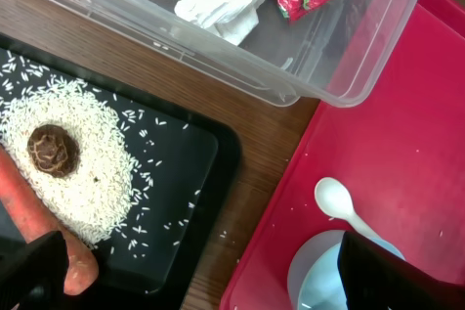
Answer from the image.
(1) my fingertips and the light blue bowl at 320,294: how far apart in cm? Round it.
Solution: 26 cm from the fingertips.
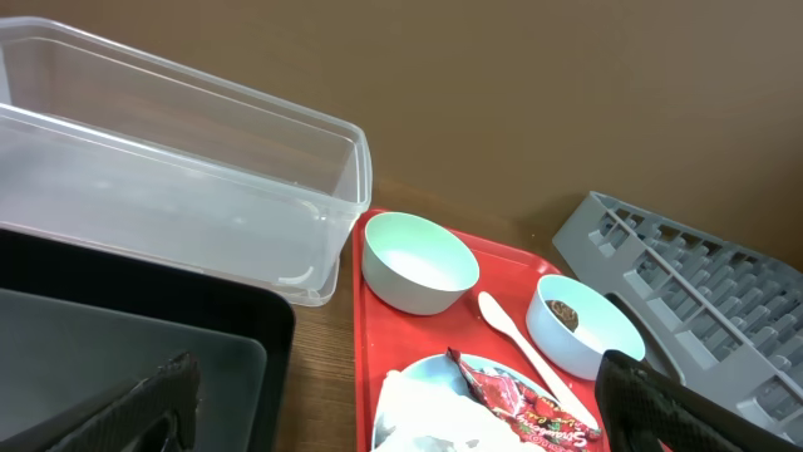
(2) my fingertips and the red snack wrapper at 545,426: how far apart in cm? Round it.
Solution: 26 cm from the fingertips.
